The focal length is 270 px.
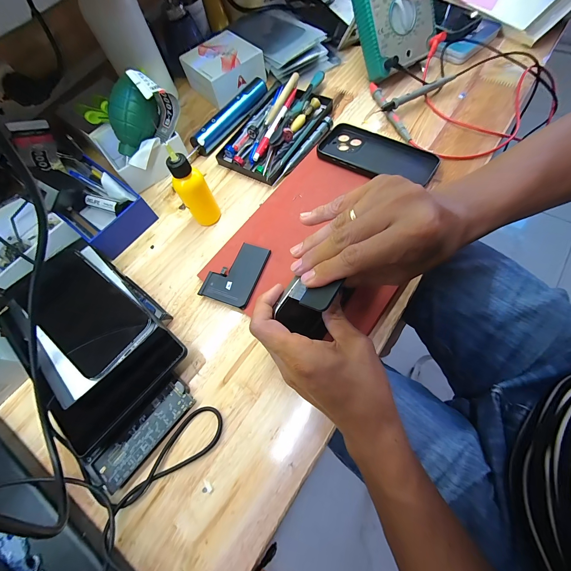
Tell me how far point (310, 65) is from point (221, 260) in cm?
36.5

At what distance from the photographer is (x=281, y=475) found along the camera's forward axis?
0.23 meters

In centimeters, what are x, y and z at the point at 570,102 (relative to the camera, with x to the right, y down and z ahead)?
(167.0, -107.4, 159.0)

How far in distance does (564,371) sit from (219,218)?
18.94 inches

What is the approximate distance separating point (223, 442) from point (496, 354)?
1.273 feet

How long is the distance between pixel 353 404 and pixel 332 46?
0.58 m

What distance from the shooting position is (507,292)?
1.217 feet

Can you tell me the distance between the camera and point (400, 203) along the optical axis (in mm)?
179

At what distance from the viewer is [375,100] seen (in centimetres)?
41.5

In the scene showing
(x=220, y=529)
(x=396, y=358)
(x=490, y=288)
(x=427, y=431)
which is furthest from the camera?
(x=396, y=358)

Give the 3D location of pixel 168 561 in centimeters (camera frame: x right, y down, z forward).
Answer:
(-9.6, 22.6, 22.3)

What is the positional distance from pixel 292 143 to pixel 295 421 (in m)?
0.36

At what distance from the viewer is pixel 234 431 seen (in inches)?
9.98

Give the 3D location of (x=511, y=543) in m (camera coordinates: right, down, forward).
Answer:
(0.239, 0.273, 0.288)

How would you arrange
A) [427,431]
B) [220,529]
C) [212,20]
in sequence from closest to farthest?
[220,529] < [427,431] < [212,20]

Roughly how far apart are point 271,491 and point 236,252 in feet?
0.78

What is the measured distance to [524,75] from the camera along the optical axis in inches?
15.64

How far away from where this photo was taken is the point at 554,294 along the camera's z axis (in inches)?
14.44

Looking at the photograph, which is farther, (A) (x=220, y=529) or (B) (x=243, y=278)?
(B) (x=243, y=278)

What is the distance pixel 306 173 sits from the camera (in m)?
0.36

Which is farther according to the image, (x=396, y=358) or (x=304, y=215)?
(x=396, y=358)

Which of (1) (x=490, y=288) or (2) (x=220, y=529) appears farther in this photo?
(1) (x=490, y=288)

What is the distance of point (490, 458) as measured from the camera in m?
0.33
